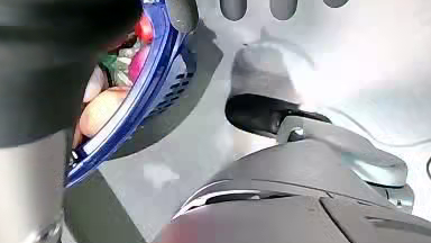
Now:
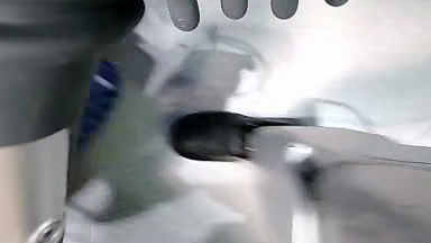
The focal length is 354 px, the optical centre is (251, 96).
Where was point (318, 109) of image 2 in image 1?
hidden
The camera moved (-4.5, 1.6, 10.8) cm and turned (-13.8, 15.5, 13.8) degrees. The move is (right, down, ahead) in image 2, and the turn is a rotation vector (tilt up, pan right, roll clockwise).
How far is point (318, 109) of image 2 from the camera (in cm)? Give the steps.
In image 1: hidden, so can't triangulate
Depth by eye ≈ 61.1 cm
